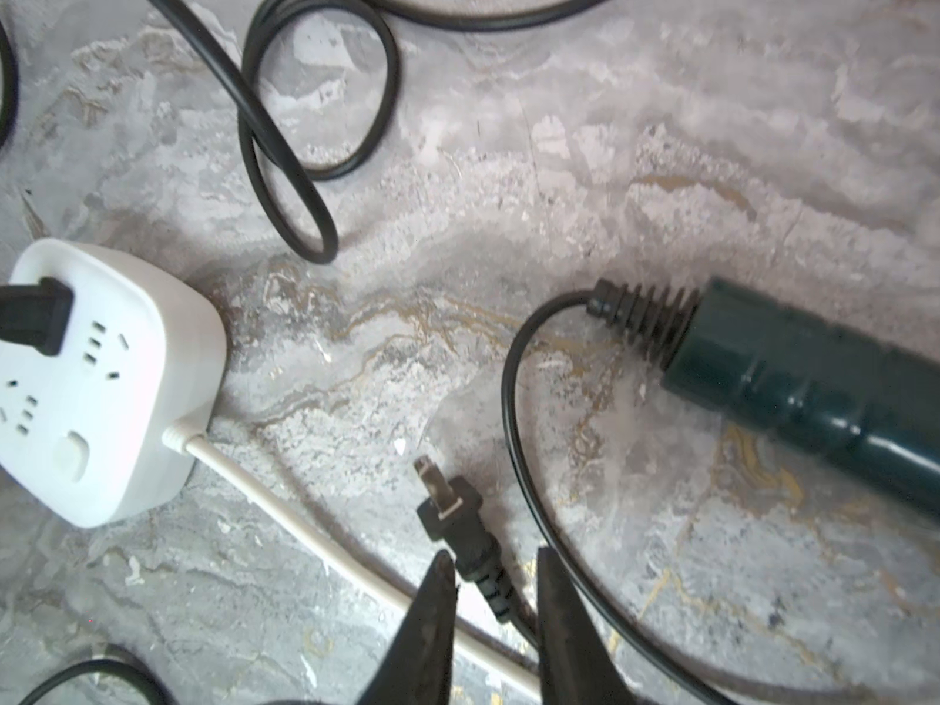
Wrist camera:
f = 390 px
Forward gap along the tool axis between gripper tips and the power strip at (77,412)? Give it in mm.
69 mm
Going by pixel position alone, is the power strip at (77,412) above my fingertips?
yes
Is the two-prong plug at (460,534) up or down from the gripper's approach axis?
down
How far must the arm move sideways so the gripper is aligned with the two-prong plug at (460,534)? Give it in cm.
left 1.4 cm
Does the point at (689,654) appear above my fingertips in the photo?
no
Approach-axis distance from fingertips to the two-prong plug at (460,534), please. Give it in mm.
29 mm
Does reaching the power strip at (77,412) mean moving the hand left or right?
left
